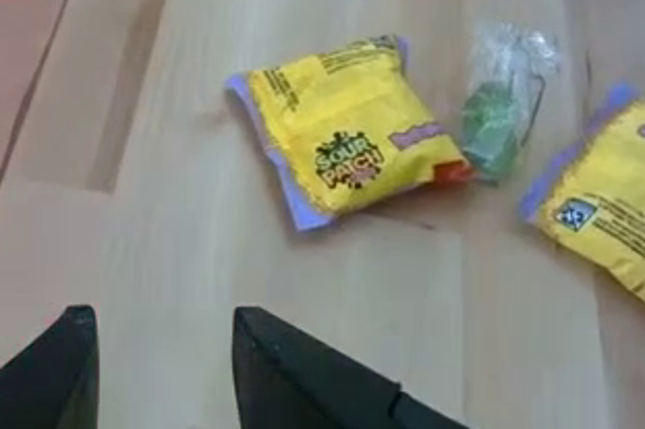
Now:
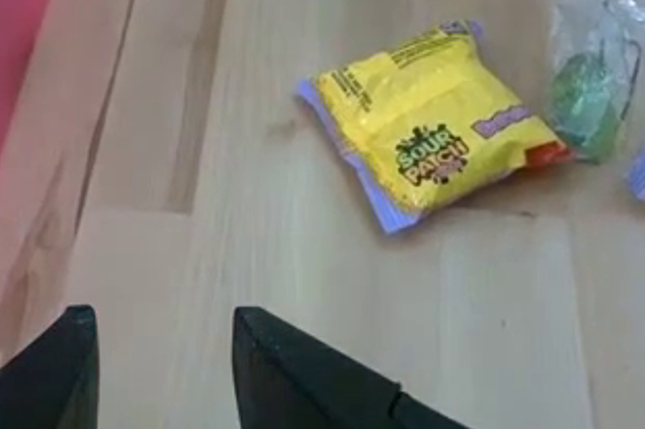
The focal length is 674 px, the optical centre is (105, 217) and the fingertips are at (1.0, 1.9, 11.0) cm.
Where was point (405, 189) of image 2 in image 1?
[321, 190]
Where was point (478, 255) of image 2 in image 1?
[379, 261]
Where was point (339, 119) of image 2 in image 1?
[266, 115]
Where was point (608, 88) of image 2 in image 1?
[512, 116]
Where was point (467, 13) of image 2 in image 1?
[396, 29]
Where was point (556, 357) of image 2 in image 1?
[438, 363]
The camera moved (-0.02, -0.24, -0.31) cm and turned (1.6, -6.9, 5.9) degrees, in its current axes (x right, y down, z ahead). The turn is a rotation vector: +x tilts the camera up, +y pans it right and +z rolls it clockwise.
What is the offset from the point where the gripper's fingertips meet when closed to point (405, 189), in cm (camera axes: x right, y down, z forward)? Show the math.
Match in image 1: (321, 190)
Lens distortion: small
Corrected for the turn = (321, 190) rotated by (-1.6, 6.9, -5.9) degrees = (411, 181)
Shift in y = 181 - 189 = -8 px, too small to triangulate
Depth ≈ 23.8 cm
Right of the camera = (x - centre x) · depth / focal length = (405 - 105) · 23.8 / 674 = 10.6 cm
Down from the camera = (y - centre y) · depth / focal length = (189 - 217) · 23.8 / 674 = -1.0 cm
Offset = (right, down, depth) - fingertips = (10.6, -1.0, 23.8) - (1.0, 1.9, 11.0) = (9.6, -2.9, 12.8) cm
Between the fingers? no
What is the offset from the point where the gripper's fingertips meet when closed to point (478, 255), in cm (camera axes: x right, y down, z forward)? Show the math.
Match in image 1: (379, 261)
Lens distortion: small
Corrected for the turn = (379, 261) rotated by (-1.6, 6.9, -5.9) degrees = (484, 249)
Shift in x = 484 - 478 = 6 px, too small to triangulate
Depth ≈ 23.4 cm
Right of the camera ≈ 13.1 cm
Down from the camera ≈ 1.3 cm
Offset = (right, down, depth) - fingertips = (13.1, 1.3, 23.4) - (1.0, 1.9, 11.0) = (12.1, -0.6, 12.4) cm
Between the fingers? no
